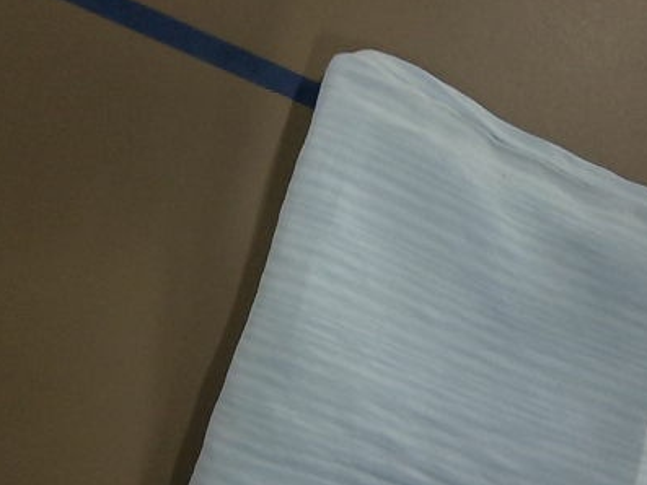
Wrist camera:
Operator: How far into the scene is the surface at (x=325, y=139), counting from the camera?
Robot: Roughly 27.6 centimetres from the viewpoint.
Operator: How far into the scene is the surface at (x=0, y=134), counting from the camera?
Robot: Roughly 26.0 centimetres from the viewpoint.
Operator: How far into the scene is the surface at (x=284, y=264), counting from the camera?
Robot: Roughly 27.4 centimetres from the viewpoint.
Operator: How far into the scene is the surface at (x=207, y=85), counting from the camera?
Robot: Roughly 27.2 centimetres from the viewpoint.
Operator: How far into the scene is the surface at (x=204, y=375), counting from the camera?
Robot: Roughly 26.9 centimetres from the viewpoint.
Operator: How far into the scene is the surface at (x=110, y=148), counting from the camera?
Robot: Roughly 26.6 centimetres from the viewpoint.
